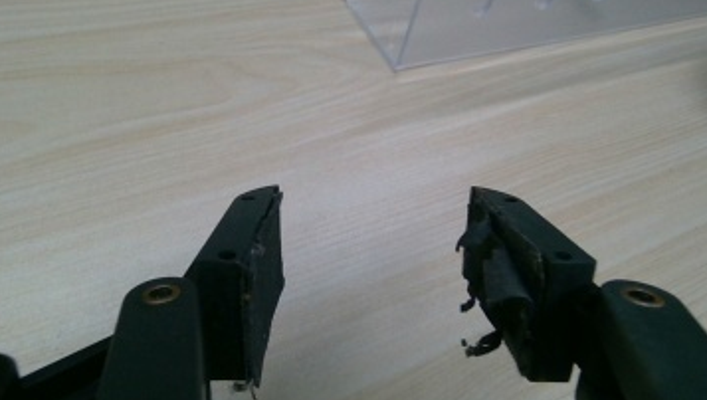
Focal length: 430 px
lens-to-spot at <561, 250> distance (millimetres): 77
distance camera to the spot at <135, 373> (millimetres): 52
true distance the spot at <135, 373> to the spot at <507, 189> (millimetres): 162
the spot at <533, 355> camera distance (millimetres): 78
the spot at <232, 301> distance from viewpoint (millimetres): 73
the spot at <242, 300> z distance from camera (millimetres): 73
